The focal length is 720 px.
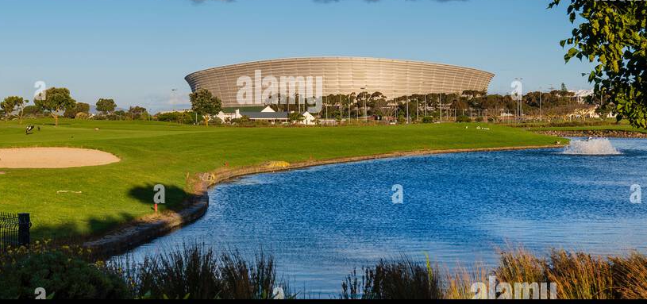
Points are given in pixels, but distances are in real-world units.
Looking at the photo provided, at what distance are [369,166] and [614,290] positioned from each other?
168ft

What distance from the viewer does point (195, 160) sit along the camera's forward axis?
5244cm

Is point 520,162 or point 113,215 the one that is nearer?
point 113,215

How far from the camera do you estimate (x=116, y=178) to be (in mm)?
34133

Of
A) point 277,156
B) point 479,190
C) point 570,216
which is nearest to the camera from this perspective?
point 570,216

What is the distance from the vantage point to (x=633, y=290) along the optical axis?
11.5 metres

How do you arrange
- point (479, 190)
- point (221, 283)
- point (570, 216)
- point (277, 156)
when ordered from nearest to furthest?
1. point (221, 283)
2. point (570, 216)
3. point (479, 190)
4. point (277, 156)

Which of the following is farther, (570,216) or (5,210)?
(570,216)

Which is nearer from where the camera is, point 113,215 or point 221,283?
point 221,283

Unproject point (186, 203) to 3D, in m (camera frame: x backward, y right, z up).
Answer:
(-33.67, -6.46, -2.44)

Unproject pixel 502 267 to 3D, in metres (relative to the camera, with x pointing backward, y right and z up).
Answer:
(-13.65, 3.30, -2.13)

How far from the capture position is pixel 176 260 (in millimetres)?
13429

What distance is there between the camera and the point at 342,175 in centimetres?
5324

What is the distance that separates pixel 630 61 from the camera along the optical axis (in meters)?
12.8

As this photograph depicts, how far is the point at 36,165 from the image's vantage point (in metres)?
37.3

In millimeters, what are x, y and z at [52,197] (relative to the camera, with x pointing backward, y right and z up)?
(-26798, -10293, -1727)

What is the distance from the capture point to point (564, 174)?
54.9 m

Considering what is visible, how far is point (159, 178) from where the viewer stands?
38.1 meters

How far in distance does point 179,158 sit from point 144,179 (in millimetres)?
15229

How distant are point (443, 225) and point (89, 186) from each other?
15105mm

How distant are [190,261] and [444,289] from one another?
4.58 meters

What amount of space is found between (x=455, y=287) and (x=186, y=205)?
23.9m

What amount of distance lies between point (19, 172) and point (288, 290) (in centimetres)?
2129
